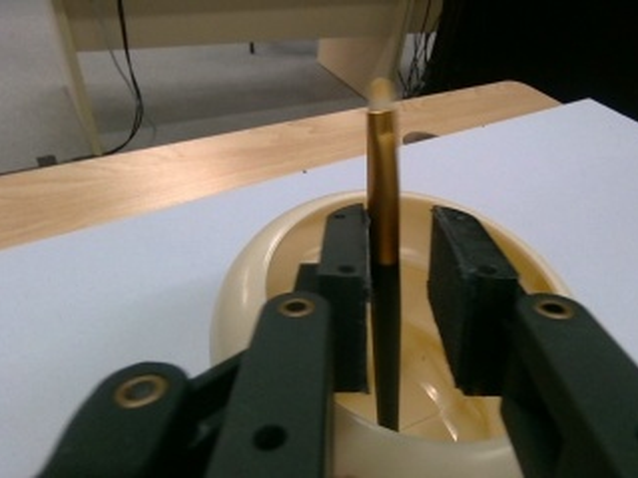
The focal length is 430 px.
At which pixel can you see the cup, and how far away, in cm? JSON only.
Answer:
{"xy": [262, 261], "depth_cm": 10.7}

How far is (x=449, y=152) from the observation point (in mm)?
360

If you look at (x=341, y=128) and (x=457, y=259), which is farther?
(x=341, y=128)

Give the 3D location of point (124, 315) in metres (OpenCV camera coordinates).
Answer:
(-0.092, 0.037, 0.213)

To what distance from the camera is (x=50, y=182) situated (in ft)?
1.015

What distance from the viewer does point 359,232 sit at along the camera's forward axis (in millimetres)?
93

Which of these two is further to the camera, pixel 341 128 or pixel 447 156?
pixel 341 128

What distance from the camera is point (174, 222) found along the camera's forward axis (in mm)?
265

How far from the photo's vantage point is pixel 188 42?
53.82 inches

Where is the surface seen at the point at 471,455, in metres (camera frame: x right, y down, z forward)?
(0.025, 0.036, 0.070)

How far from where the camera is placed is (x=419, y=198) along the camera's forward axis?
0.128m

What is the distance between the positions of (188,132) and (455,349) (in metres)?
1.663

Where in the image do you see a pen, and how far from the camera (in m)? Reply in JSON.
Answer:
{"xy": [385, 190], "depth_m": 0.097}

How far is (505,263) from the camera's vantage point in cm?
8.0

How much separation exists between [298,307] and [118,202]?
0.265 metres

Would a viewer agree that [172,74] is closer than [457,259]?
No

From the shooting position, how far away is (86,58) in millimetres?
1964

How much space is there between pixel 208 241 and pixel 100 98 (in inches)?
69.42

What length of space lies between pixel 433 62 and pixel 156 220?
4.533ft
